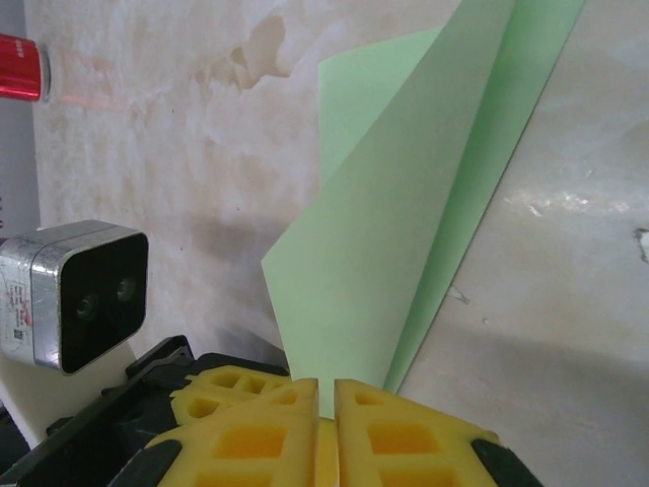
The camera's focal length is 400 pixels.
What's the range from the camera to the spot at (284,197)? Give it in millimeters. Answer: around 171 mm
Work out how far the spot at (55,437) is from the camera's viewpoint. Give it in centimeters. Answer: around 13 cm
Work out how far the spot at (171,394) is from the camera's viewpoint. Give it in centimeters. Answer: around 14 cm
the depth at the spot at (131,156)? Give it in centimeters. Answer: around 29 cm
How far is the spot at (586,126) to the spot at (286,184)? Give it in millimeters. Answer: around 109 mm
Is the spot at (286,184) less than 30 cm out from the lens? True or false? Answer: true
